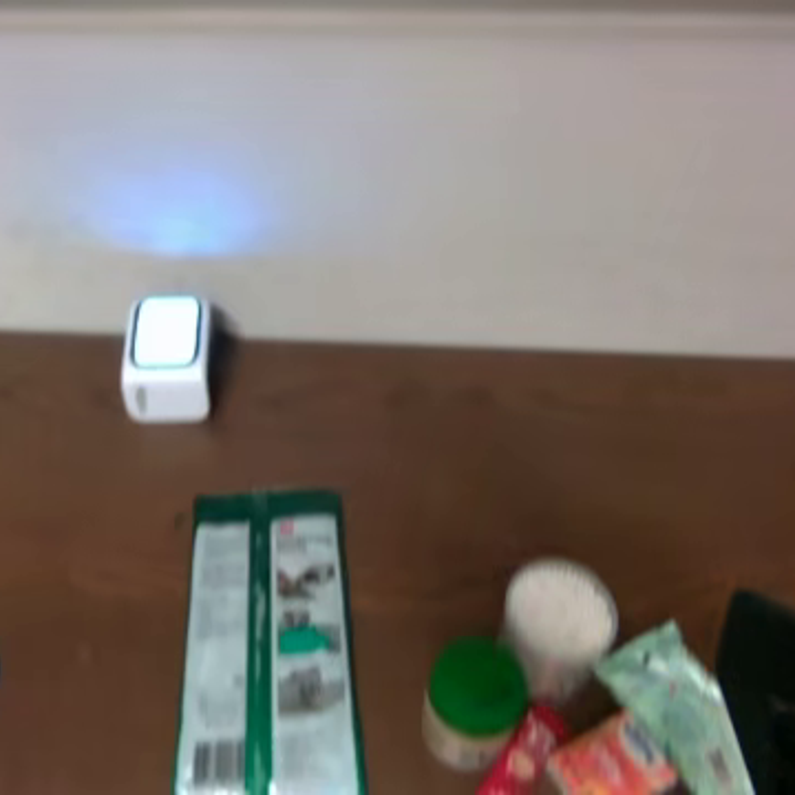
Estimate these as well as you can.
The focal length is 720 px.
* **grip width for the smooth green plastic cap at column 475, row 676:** 6.5 cm
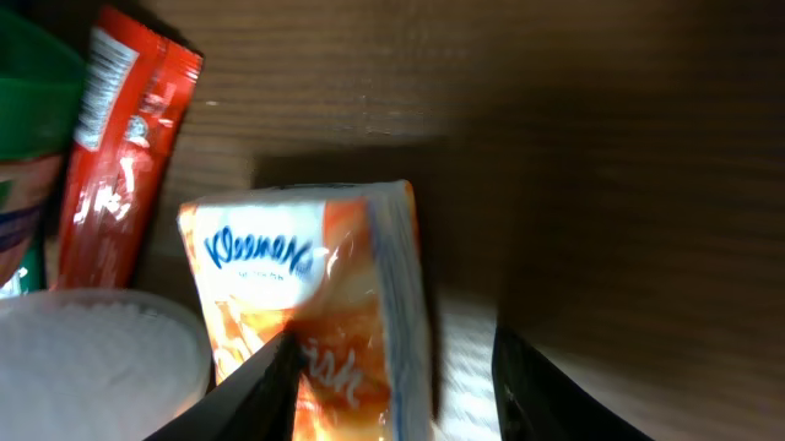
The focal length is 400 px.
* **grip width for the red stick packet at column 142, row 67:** 2.7 cm
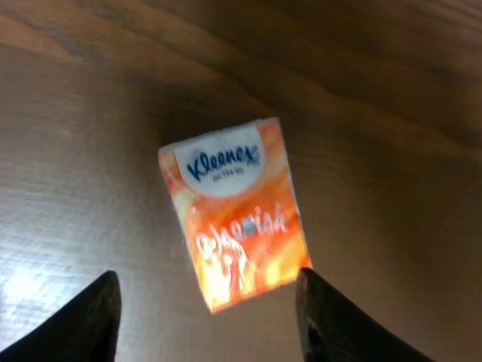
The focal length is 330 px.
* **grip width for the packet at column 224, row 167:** 5.0 cm
